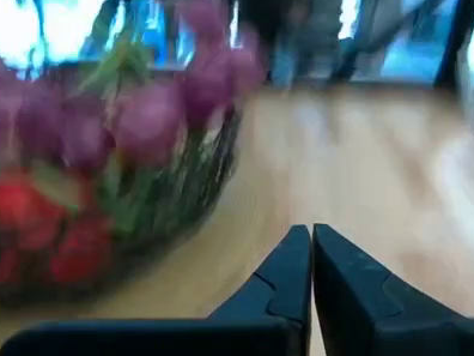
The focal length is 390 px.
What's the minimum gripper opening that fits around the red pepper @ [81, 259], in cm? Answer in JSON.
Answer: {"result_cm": 3.2}
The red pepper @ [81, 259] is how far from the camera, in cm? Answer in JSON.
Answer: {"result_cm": 24.8}
